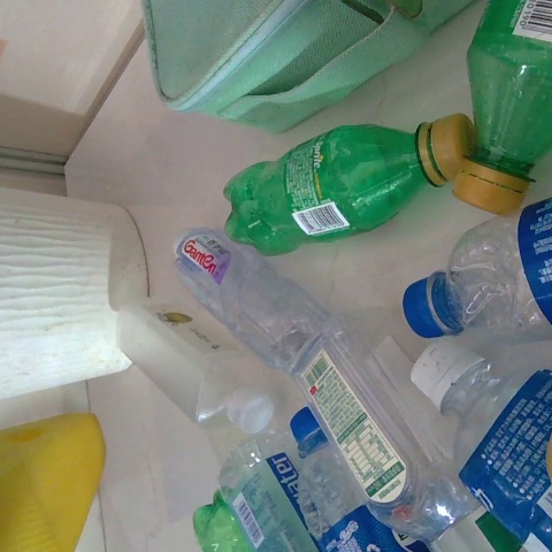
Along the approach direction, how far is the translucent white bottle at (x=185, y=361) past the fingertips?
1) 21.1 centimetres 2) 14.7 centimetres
1)

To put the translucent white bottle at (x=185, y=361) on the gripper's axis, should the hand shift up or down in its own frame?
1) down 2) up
1)

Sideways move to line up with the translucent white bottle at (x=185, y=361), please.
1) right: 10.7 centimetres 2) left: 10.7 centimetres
2)

